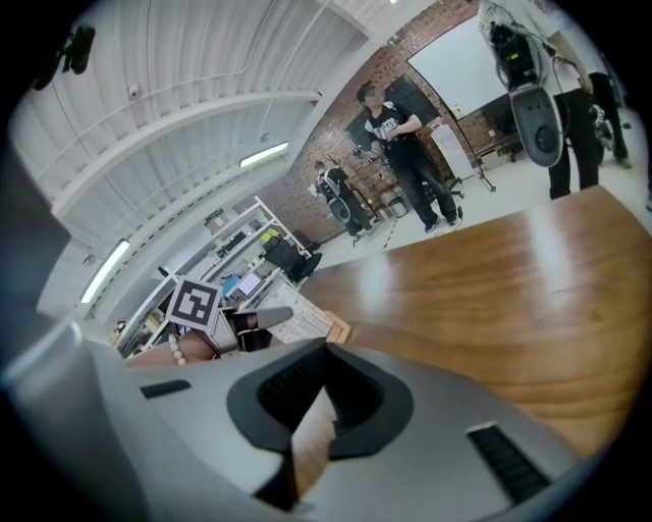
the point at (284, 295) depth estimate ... 0.29 metres
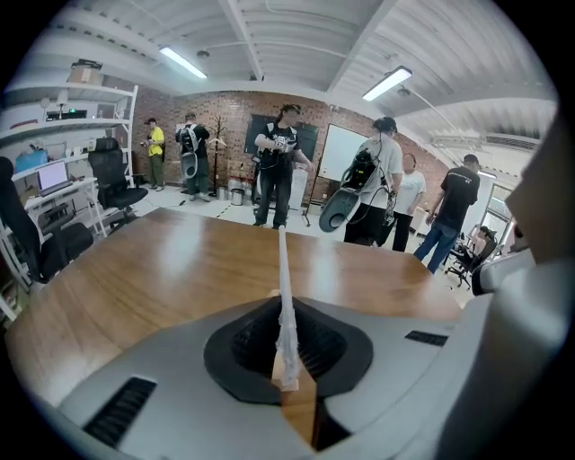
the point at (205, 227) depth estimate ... 0.34 metres
